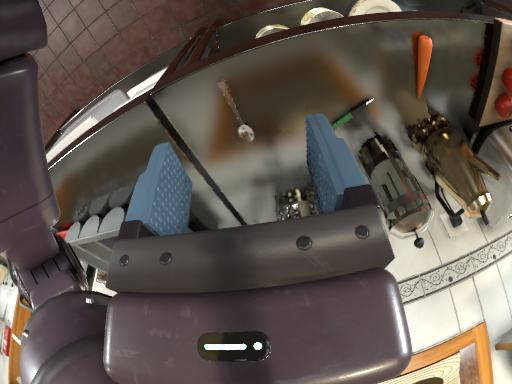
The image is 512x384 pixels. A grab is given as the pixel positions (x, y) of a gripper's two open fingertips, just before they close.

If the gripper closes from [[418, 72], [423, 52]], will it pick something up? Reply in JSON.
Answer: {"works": false, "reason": "too_narrow"}

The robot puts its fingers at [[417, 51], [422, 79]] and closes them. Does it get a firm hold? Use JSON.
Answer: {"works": false, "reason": "too_narrow"}

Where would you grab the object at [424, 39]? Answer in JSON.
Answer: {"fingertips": [[407, 61], [434, 62]]}

